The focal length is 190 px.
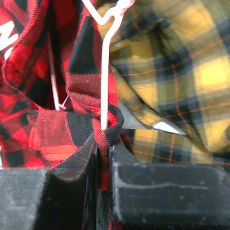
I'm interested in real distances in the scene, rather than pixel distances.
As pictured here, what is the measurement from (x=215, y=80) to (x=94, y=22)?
253mm

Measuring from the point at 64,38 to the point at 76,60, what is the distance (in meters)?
0.06

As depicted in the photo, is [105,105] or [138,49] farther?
[138,49]

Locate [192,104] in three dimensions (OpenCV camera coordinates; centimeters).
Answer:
(13.5, -1.8, 32.5)

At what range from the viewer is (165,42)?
347 millimetres

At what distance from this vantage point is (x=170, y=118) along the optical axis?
35.9 cm

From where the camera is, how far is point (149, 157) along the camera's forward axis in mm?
383

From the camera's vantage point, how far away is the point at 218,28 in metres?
0.29

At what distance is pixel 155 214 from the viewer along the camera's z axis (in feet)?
0.10

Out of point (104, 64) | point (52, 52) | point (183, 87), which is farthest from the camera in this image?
point (183, 87)

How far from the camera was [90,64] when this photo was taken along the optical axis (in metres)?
0.14

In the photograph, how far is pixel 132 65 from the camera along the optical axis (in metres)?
0.39

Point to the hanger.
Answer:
[102,81]

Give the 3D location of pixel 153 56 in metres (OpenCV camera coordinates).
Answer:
(0.078, -0.120, 0.386)

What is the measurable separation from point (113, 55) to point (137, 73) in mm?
68

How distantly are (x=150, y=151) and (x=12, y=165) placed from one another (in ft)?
0.98

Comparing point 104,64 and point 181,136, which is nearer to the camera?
point 104,64

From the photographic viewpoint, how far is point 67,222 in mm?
40
